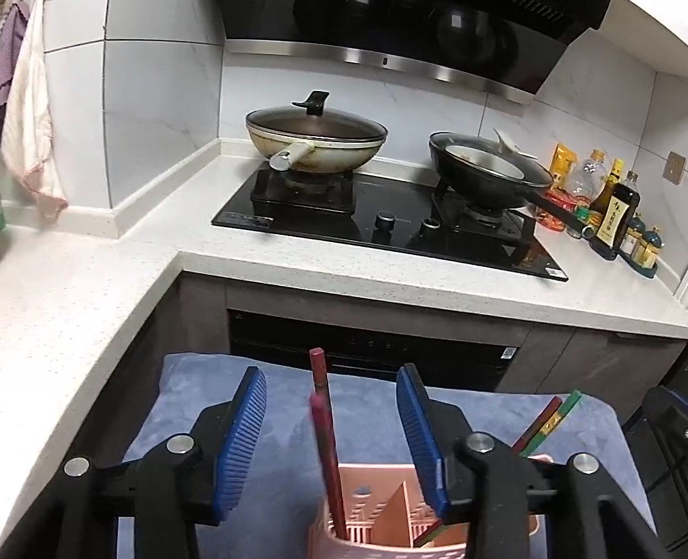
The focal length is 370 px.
Measured in 3D, the distance from pixel x=409, y=488 to pixel x=384, y=388 is 21.7 cm.
Seen from the camera, of pixel x=128, y=166 and pixel x=431, y=426 the further one is pixel x=128, y=166.
Measured from the camera, pixel x=409, y=488 is 25.4 cm away.
The range from the camera to pixel x=612, y=185 is 84.8 cm.
The Euclidean distance from pixel x=431, y=426 to pixel x=128, y=166 measures 69.0 cm.
